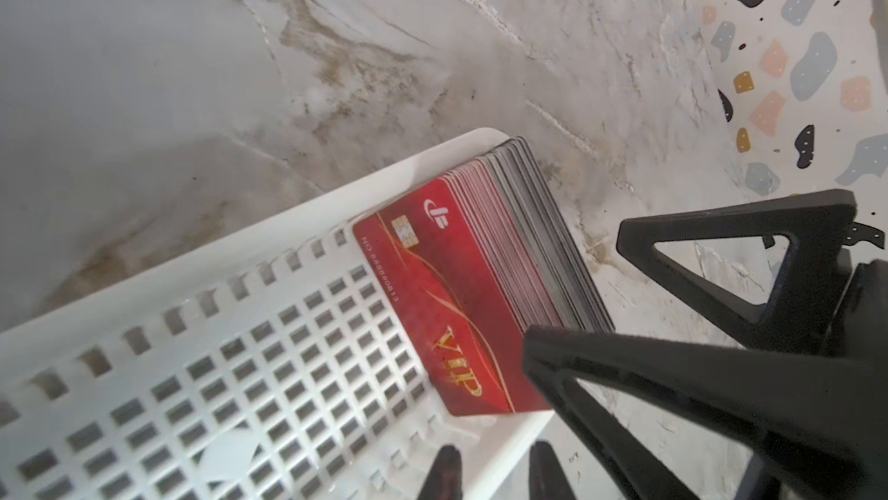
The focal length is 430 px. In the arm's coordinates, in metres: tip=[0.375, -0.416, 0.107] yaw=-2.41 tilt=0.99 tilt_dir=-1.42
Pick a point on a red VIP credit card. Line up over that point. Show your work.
Red VIP credit card: pixel (419, 241)
Spot straight below the gripper: (347, 429)
Error right in the picture ≈ 0.007 m
Error up in the picture ≈ 0.059 m
Picture right, in the arm's axes = (cos(yaw), sin(yaw)) = (cos(-2.41), sin(-2.41)) = (-0.744, -0.668)
Picture up, in the arm's axes = (-sin(yaw), cos(yaw)) = (0.668, -0.744)
Move = error right × picture right + error up × picture up = 0.007 × (-0.744, -0.668) + 0.059 × (0.668, -0.744) = (0.034, -0.049) m
Target = tip + move = (0.375, -0.416) + (0.034, -0.049) = (0.409, -0.465) m
Distance to move = √(0.034² + (-0.049)²) = 0.060 m
Lined up before moving (within 0.02 m)? 0.060 ≥ 0.02, so no
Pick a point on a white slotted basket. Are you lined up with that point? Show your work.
White slotted basket: pixel (49, 486)
Spot straight below the gripper: (347, 429)
Error right in the picture ≈ -0.076 m
Error up in the picture ≈ -0.007 m
Picture right, in the arm's axes = (cos(yaw), sin(yaw)) = (cos(-2.41), sin(-2.41)) = (-0.744, -0.668)
Picture up, in the arm's axes = (-sin(yaw), cos(yaw)) = (0.668, -0.744)
Move = error right × picture right + error up × picture up = -0.076 × (-0.744, -0.668) + (-0.007) × (0.668, -0.744) = (0.052, 0.056) m
Target = tip + move = (0.375, -0.416) + (0.052, 0.056) = (0.427, -0.360) m
Distance to move = √(0.052² + 0.056²) = 0.076 m
Lined up (within 0.02 m)? 0.076 ≥ 0.02, so no
